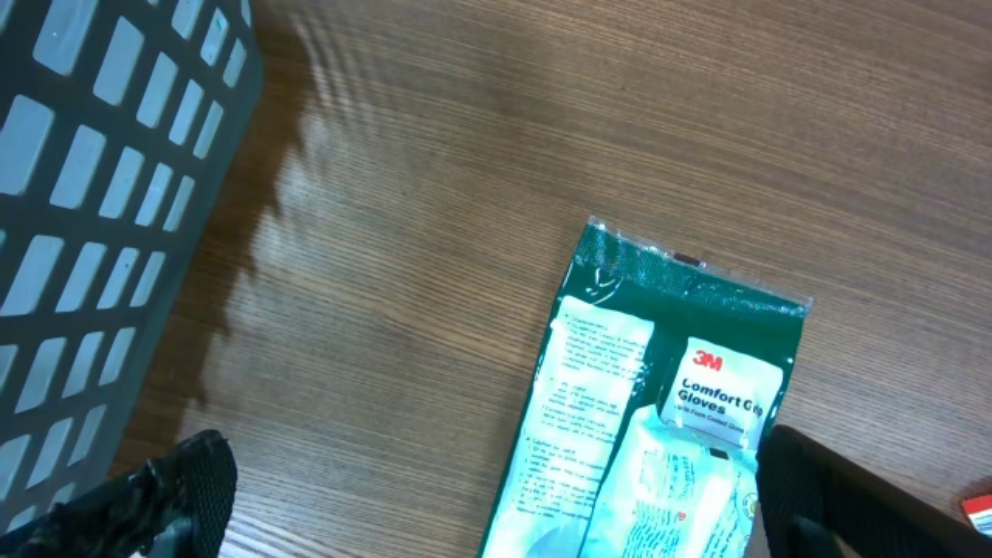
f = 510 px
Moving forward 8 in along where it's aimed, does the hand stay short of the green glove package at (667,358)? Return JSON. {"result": false}
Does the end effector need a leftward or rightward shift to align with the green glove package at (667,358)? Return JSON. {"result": "right"}
